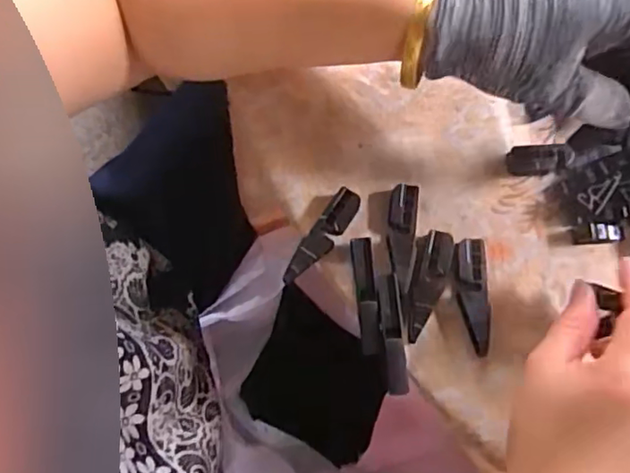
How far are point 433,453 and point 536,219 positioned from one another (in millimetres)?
396

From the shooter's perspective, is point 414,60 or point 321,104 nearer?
point 414,60

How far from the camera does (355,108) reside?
1.182 ft

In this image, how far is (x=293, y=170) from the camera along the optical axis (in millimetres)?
353

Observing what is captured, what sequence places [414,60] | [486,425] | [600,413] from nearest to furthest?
1. [600,413]
2. [414,60]
3. [486,425]

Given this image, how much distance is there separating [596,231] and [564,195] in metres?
0.030

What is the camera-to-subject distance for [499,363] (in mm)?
322

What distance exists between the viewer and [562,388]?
10.48 inches

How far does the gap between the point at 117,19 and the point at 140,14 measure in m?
0.016

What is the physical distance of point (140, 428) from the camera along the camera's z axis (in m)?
0.362

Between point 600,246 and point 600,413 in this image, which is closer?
point 600,413

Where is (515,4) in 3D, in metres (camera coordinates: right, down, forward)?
(0.093, -0.107, 0.260)

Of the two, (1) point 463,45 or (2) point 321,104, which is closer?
(1) point 463,45

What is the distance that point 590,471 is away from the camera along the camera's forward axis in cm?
25.7

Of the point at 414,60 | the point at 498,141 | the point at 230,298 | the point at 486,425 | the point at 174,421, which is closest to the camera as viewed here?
the point at 414,60

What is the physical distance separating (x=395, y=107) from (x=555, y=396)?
0.193 metres

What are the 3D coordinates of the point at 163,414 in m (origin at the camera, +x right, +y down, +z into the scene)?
(-0.100, 0.117, 0.375)

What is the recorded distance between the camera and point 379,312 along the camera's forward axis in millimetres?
323

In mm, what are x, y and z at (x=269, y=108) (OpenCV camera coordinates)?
(-29, -81, 361)

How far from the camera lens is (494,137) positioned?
355 millimetres

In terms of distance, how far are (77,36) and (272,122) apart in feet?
0.408

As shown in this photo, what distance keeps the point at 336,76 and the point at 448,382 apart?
202 mm

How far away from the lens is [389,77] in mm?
362
